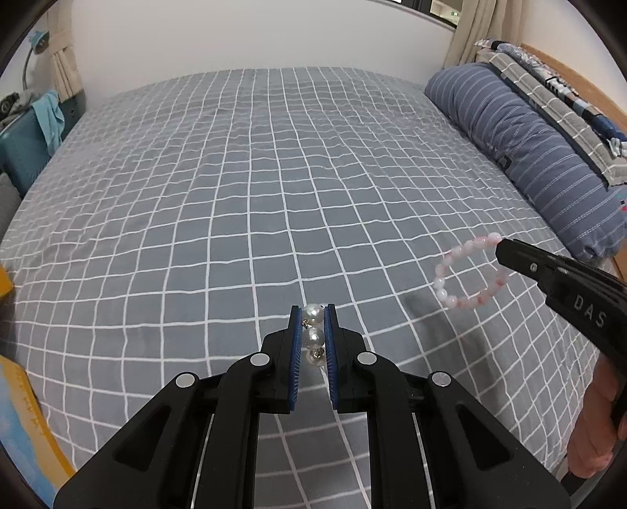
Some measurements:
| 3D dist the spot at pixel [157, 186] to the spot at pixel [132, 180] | 8.1 centimetres. |
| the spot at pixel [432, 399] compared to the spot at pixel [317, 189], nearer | The spot at pixel [432, 399]. |
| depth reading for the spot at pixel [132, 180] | 34.8 centimetres. |
